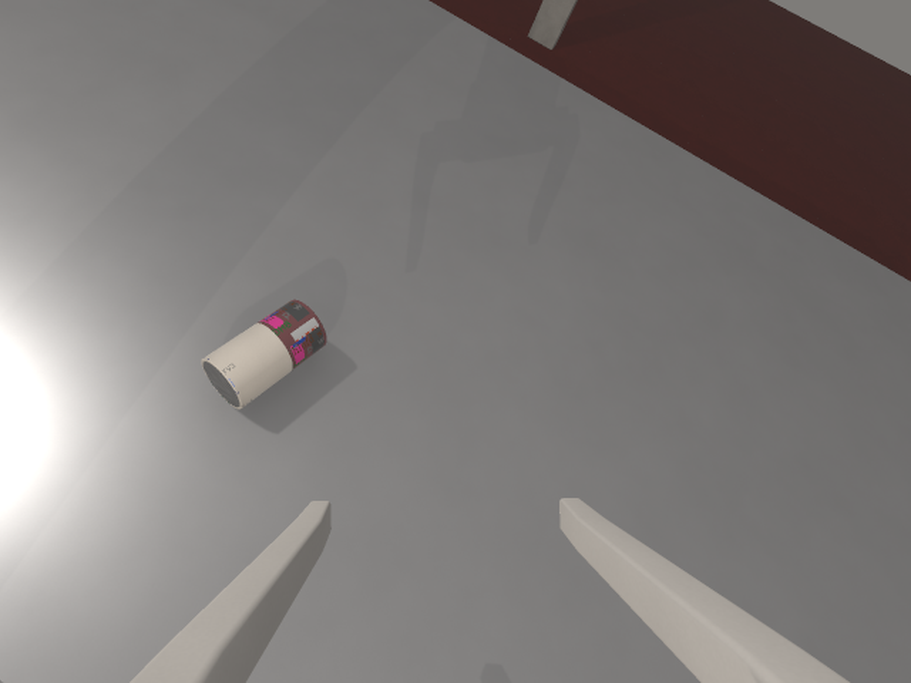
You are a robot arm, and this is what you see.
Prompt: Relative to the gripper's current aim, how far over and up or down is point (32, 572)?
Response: Left 17.4 cm; down 4.7 cm

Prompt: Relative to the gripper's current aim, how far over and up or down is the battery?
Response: Left 8.6 cm; up 4.5 cm

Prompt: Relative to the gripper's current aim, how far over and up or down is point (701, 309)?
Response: Right 22.8 cm; up 7.2 cm

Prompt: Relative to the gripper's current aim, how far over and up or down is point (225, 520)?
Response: Left 10.1 cm; down 3.6 cm

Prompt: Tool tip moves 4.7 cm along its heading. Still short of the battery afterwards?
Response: Yes

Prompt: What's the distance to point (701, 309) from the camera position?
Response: Approximately 40.8 cm

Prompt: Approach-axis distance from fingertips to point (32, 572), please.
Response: Approximately 5.3 cm

